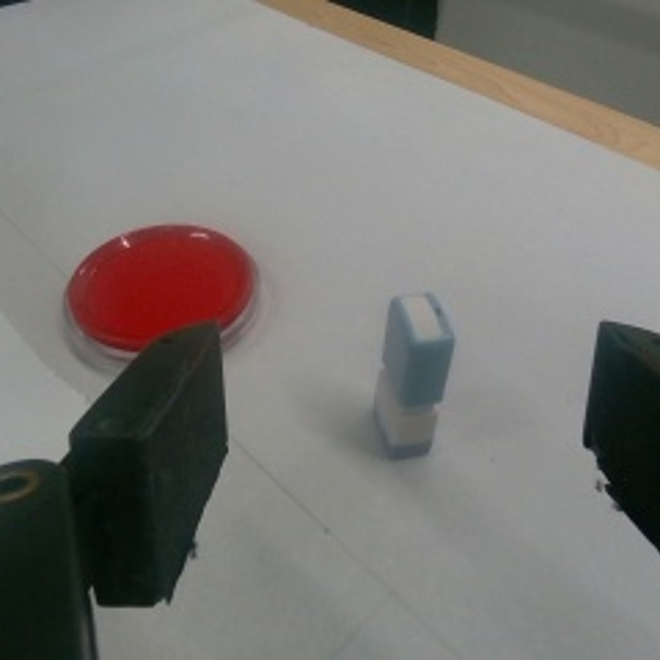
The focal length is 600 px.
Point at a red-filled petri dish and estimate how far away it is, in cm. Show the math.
Position in the image: (166, 279)
Edge pixels: (66, 299), (254, 278)
Apparent span = √((254 − 66)² + (299 − 278)²) = 189 px
Real span ≈ 7.7 cm
Distance from the camera = focal length × real span ÷ apparent span = 600 × 7.7 ÷ 189 = 24.4 cm
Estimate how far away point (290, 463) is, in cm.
20.9
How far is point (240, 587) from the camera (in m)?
0.179
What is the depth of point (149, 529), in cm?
7.0
